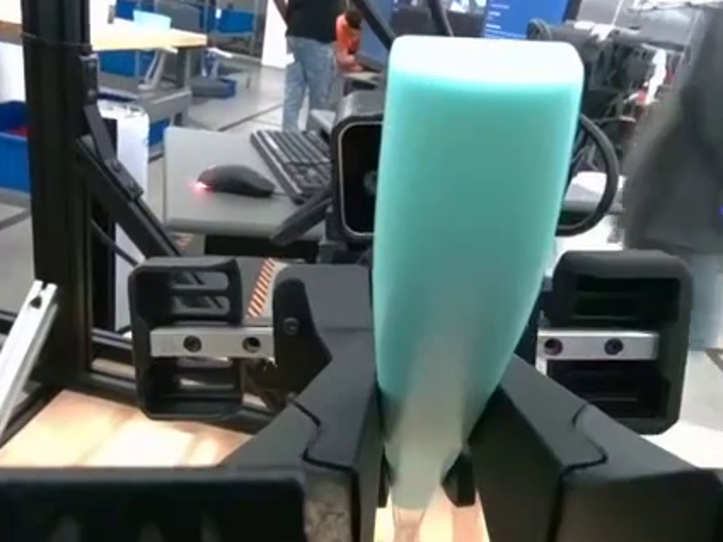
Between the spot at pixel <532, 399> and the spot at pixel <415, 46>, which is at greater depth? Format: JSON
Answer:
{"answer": "spot at pixel <532, 399>"}
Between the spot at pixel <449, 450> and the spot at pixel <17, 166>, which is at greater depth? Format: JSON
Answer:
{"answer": "spot at pixel <17, 166>"}
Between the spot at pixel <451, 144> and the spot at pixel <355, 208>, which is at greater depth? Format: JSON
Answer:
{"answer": "spot at pixel <355, 208>"}
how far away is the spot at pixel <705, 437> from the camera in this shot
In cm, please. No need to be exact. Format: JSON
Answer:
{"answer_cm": 61}
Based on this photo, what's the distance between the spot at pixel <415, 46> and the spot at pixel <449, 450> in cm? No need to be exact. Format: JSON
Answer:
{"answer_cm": 7}
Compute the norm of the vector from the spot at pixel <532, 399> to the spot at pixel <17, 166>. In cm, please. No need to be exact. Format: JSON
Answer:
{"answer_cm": 237}
